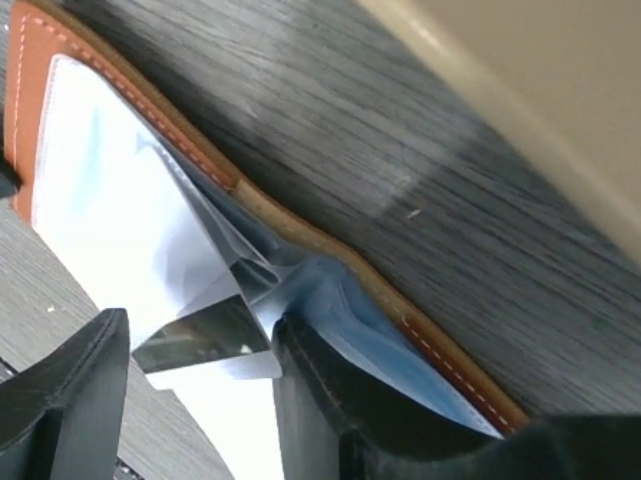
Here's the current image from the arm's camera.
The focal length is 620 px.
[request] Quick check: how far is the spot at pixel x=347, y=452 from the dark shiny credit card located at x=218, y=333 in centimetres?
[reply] 7.4
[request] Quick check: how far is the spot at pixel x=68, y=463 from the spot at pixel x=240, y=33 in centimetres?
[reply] 7.5
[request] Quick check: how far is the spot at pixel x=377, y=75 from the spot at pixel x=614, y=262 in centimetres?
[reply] 4.5
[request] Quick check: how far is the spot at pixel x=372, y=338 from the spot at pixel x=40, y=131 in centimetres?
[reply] 9.2
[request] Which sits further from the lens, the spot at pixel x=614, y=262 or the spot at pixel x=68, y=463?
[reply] spot at pixel x=614, y=262
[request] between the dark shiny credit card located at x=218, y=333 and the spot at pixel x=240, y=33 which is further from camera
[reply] dark shiny credit card located at x=218, y=333
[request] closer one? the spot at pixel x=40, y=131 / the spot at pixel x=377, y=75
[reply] spot at pixel x=377, y=75
